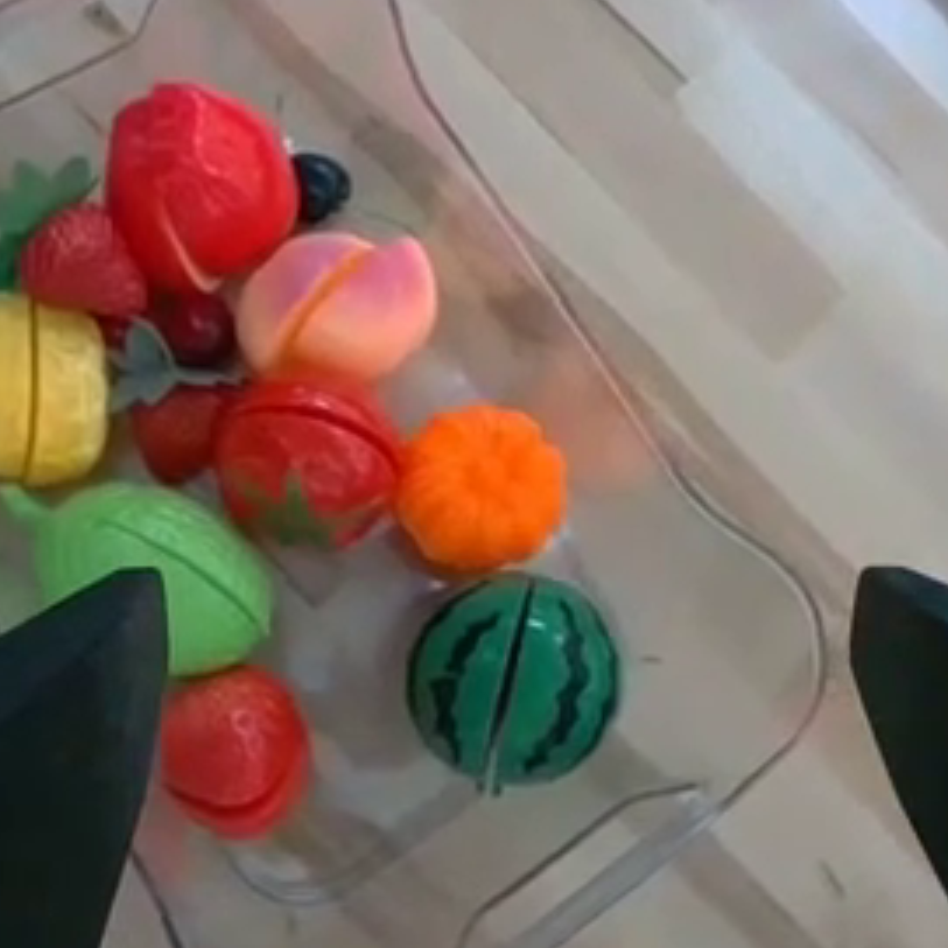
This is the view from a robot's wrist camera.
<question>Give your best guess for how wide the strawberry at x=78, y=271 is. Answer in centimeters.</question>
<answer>3.1</answer>
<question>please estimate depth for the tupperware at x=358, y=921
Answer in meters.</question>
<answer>0.344</answer>
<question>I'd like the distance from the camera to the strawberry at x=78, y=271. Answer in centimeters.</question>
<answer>31.9</answer>
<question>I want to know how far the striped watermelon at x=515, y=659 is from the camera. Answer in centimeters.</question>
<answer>30.7</answer>
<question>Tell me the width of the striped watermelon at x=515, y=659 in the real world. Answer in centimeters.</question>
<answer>5.9</answer>
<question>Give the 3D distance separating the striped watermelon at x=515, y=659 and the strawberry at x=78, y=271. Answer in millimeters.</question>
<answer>162</answer>
